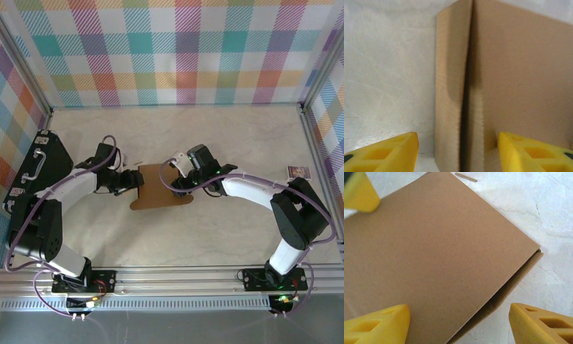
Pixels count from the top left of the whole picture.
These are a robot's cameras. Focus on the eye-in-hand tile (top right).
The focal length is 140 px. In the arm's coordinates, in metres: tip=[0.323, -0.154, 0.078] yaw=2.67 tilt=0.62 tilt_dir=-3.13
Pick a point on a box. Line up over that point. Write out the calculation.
Box: pixel (451, 108)
Spot straight below the gripper: (448, 131)
Error right in the picture ≈ 0.005 m
Error up in the picture ≈ 0.016 m
Picture right, in the arm's axes = (cos(yaw), sin(yaw)) = (cos(2.67), sin(2.67)) = (-0.891, 0.454)
Picture up, in the arm's axes = (-sin(yaw), cos(yaw)) = (-0.454, -0.891)
Move = error right × picture right + error up × picture up = 0.005 × (-0.891, 0.454) + 0.016 × (-0.454, -0.891) = (-0.012, -0.012) m
Target = tip + move = (0.323, -0.154) + (-0.012, -0.012) = (0.311, -0.166) m
Distance to move = √((-0.012)² + (-0.012)²) = 0.017 m
Lined up before the move (within 0.02 m)? 0.017 < 0.02, so yes
